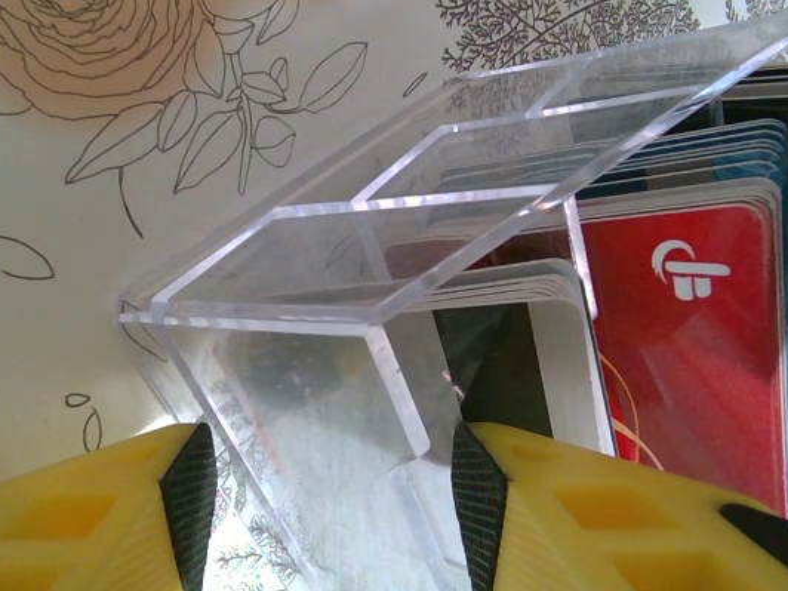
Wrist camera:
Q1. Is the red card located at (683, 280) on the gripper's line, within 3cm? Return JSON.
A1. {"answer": false}

